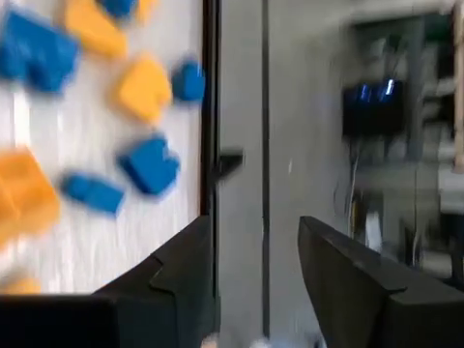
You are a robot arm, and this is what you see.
Prompt: Is the smaller yellow block at (143, 90) more than 4.9 cm wide, edge to edge?
(1) Yes (2) No
Response: 1

Prompt: Length of the two-stud blue block at (85, 188)?
(1) 20.6 cm (2) 3.2 cm (3) 11.1 cm (4) 6.0 cm
Response: 4

Prompt: The two-stud blue block at (85, 188) and the blue one-stud block at (150, 164): which is further from the camera?
(1) the blue one-stud block (2) the two-stud blue block
Response: 1

Prompt: Let me know the depth of the smaller yellow block at (143, 90).
(1) 35.4 cm (2) 11.6 cm (3) 20.2 cm
Response: 1

Prompt: Does a 4.1 cm opening suffice to grasp the two-stud blue block at (85, 188) across its width?
(1) No (2) Yes
Response: 2

Prompt: Does the blue one-stud block at (150, 164) surpass 3 cm in width?
(1) No (2) Yes
Response: 2

